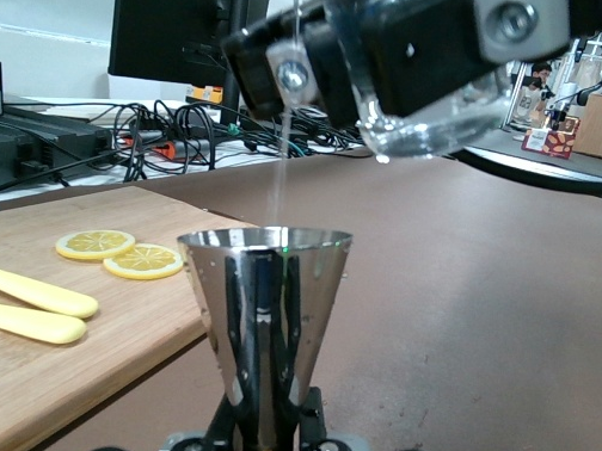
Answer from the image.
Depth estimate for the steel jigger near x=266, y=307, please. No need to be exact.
11 centimetres
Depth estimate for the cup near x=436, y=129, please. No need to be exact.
14 centimetres
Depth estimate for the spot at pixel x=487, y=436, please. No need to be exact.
26 centimetres
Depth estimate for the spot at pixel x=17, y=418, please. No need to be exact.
19 centimetres
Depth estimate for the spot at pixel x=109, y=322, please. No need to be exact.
27 centimetres
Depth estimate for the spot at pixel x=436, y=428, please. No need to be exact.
26 centimetres
